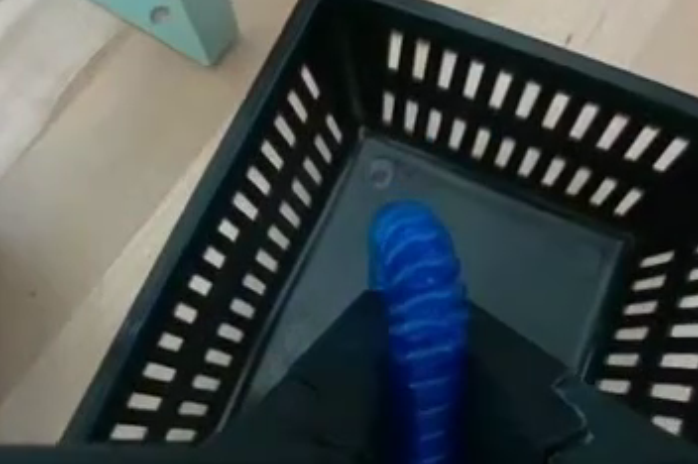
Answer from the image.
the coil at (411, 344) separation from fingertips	2.3 centimetres
